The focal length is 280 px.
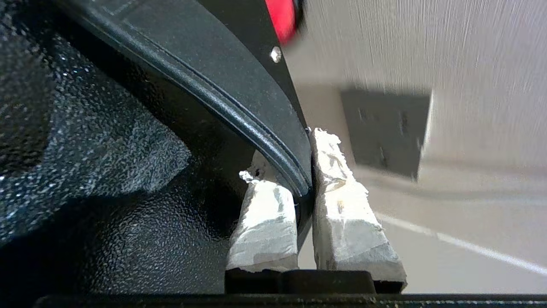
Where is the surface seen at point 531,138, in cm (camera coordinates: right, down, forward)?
(24.2, -1.7, 25.6)

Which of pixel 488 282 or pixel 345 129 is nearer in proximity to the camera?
pixel 345 129

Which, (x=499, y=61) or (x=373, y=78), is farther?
(x=373, y=78)

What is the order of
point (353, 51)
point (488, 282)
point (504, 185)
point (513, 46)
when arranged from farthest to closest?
point (488, 282), point (504, 185), point (353, 51), point (513, 46)

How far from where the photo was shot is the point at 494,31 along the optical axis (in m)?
0.190

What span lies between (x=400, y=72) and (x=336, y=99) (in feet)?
0.262

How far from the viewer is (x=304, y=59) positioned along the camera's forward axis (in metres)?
0.283

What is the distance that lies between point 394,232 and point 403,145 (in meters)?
0.317

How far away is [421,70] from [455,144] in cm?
11.4

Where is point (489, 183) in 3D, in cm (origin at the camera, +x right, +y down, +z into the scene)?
(26.8, 3.3, 34.1)

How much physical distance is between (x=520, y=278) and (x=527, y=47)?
0.484 m

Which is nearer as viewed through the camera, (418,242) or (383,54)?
(383,54)

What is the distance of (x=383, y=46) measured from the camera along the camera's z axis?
0.769ft

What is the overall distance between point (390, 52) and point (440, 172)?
0.202m

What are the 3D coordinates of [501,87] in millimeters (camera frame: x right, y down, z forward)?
(186, -57, 224)

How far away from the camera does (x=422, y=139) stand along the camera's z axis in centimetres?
31.6

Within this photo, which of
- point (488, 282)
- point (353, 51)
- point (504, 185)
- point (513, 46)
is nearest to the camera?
point (513, 46)

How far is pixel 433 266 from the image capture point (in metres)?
0.532

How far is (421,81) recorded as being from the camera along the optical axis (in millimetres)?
250

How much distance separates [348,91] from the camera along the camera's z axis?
29.6 cm

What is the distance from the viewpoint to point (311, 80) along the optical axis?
1.005ft

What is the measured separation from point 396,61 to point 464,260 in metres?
0.471

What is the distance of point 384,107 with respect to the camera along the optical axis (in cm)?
29.6
